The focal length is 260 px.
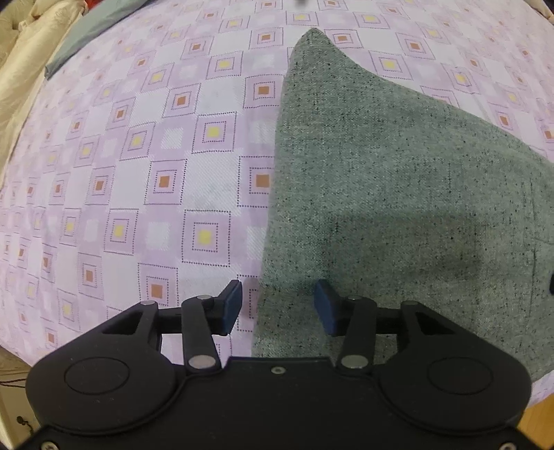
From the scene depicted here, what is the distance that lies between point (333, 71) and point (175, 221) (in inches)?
6.29

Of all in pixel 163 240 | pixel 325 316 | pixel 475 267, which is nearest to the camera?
pixel 325 316

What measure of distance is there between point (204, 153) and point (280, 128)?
0.061m

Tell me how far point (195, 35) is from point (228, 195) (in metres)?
0.220

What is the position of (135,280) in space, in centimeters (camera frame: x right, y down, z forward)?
(-10.8, 3.9, 16.5)

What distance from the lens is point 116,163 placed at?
0.187 metres

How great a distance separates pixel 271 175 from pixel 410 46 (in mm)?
199

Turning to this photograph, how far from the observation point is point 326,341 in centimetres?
13.6

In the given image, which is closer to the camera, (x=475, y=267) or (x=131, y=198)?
(x=475, y=267)

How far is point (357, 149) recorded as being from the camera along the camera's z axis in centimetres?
15.4

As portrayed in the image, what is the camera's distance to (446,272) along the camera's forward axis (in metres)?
0.135

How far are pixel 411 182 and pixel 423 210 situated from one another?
0.020 m

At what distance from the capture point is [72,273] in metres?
0.167

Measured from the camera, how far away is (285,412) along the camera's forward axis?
45mm

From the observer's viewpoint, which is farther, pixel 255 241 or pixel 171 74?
pixel 171 74

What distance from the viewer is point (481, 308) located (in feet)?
0.422

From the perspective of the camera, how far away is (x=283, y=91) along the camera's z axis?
6.64 inches

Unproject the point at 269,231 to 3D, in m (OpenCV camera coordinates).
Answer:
(-0.007, 0.002, 0.155)

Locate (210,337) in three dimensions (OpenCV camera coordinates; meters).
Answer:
(-0.022, 0.034, 0.072)

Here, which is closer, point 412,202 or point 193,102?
point 412,202

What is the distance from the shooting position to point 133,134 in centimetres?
19.4

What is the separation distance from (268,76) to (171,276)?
178 mm

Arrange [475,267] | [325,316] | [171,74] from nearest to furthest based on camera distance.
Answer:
[325,316], [475,267], [171,74]
